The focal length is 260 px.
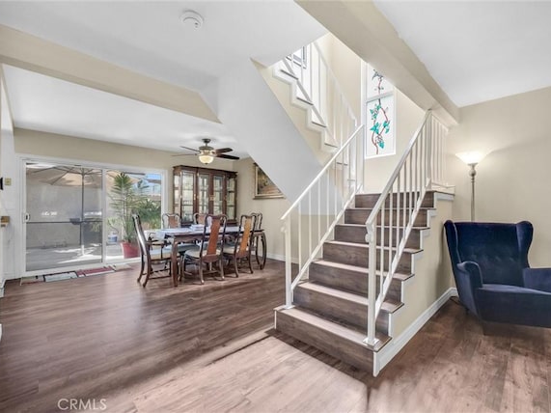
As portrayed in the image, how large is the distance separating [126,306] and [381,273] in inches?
108

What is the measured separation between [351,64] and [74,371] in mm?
5256

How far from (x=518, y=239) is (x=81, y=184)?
649 cm

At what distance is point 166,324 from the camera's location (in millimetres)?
2466

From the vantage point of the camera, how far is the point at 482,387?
1695 mm

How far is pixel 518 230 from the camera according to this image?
277cm

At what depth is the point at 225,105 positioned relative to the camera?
2860mm

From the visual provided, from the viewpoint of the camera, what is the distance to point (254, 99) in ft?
8.71

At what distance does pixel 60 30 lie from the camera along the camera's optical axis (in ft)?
6.09

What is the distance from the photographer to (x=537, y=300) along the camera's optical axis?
2191 millimetres

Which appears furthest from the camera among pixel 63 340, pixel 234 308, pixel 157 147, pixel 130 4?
pixel 157 147

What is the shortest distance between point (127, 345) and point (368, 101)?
179 inches

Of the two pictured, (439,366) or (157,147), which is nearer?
(439,366)

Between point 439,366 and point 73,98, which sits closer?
point 439,366

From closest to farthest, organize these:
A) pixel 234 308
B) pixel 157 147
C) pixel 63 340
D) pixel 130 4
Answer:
pixel 130 4 → pixel 63 340 → pixel 234 308 → pixel 157 147

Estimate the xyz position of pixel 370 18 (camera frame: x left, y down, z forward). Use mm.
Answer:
(-575, -1153, 1624)

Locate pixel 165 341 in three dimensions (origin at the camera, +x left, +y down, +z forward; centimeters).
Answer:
(95, 115, 217)

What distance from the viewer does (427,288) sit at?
2.61 m

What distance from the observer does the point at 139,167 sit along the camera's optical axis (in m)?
5.19

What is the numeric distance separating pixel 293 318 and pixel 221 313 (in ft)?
2.97

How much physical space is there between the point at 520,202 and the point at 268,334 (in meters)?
3.06

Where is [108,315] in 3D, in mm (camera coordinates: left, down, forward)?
(1776, 1150, 2653)
